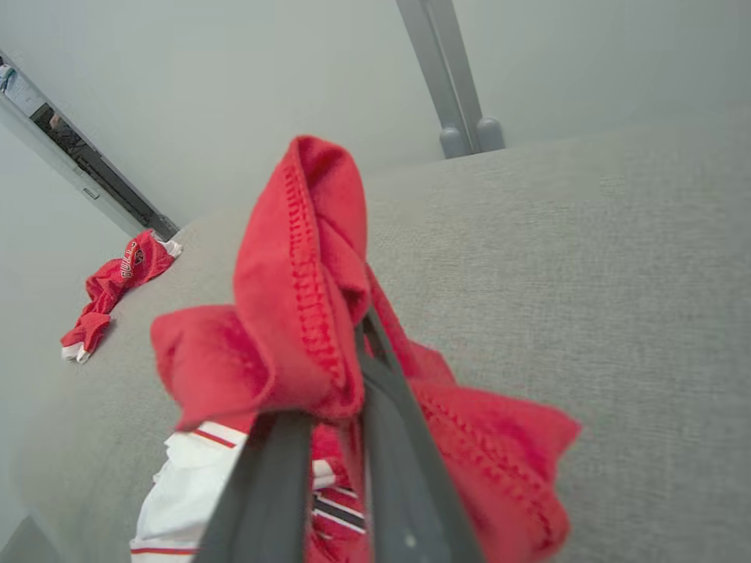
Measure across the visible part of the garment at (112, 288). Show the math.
True size ≈ 20.8 cm
Endpoints: (61, 348), (156, 240)
Size in pixels = √((156 - 61)² + (348 - 240)²) = 144 px
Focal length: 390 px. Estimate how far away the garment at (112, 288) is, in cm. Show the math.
Distance from the camera = focal length · true size / size in pixels = 390 · 20.8 / 144 = 56.3 cm
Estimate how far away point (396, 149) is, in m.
0.796
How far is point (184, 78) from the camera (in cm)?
85.3
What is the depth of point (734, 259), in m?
0.207
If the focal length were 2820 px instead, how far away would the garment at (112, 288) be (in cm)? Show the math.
Distance from the camera = focal length · true size / size in pixels = 2820 · 20.8 / 144 = 407.3 cm
